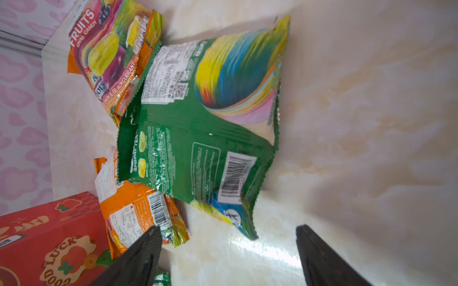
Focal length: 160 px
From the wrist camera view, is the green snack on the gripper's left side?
Yes

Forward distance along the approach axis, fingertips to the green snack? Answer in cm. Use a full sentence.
Along the tool axis, the green snack sits beyond the tool tip by 3 cm.

